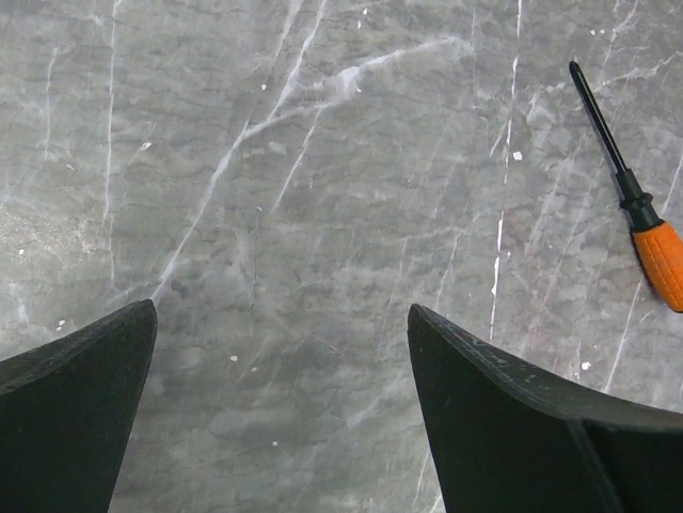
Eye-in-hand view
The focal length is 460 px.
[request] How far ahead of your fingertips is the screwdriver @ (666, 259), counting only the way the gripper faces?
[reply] 11.4 centimeters
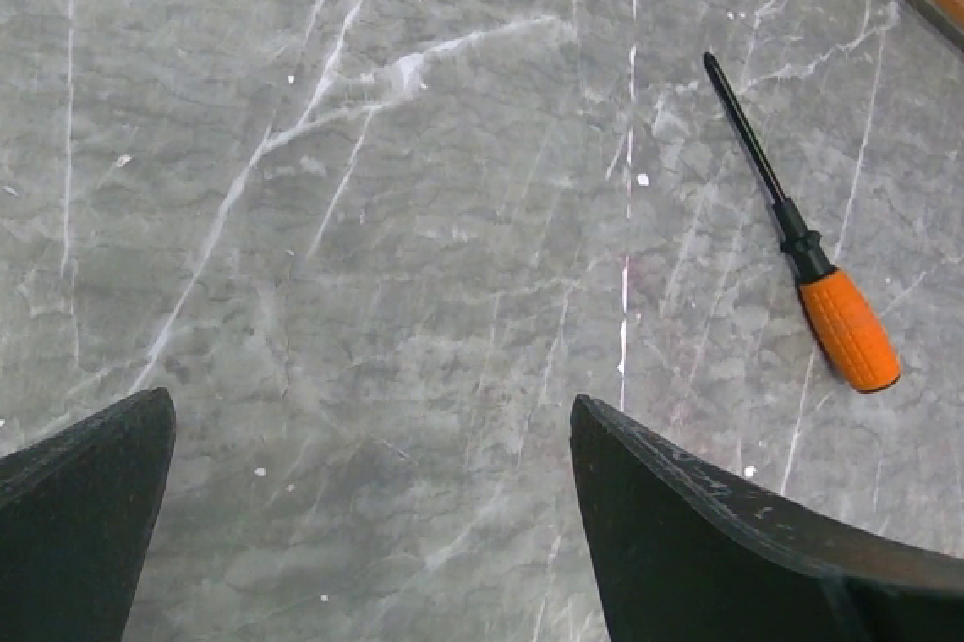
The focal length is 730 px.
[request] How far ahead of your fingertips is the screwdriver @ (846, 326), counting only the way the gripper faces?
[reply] 14.4 centimeters
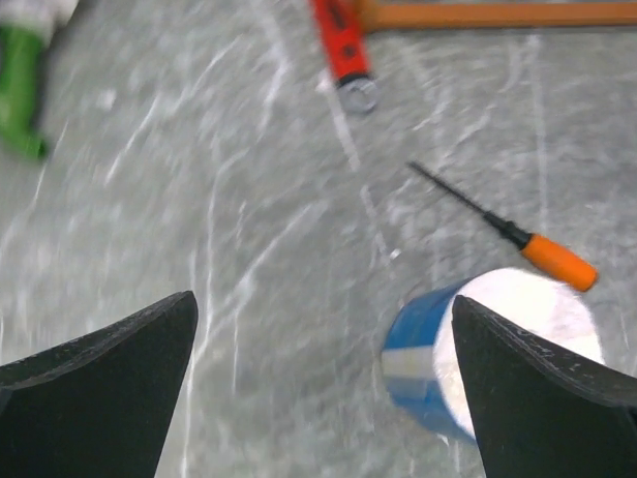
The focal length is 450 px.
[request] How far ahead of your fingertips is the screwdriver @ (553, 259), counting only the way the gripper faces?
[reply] 15.1 centimeters
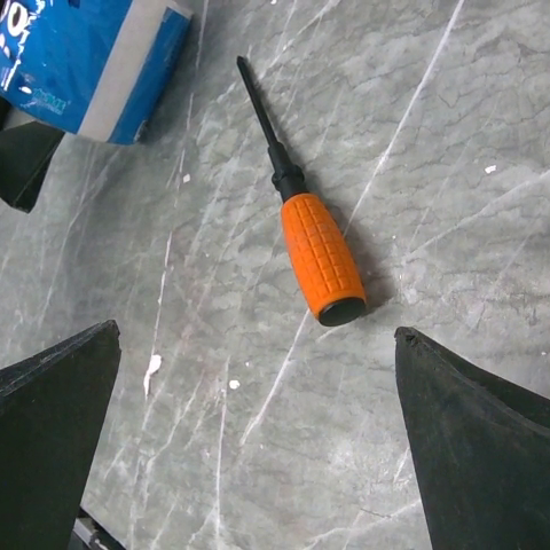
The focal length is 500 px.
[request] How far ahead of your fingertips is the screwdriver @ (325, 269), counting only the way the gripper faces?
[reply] 5.7 centimeters
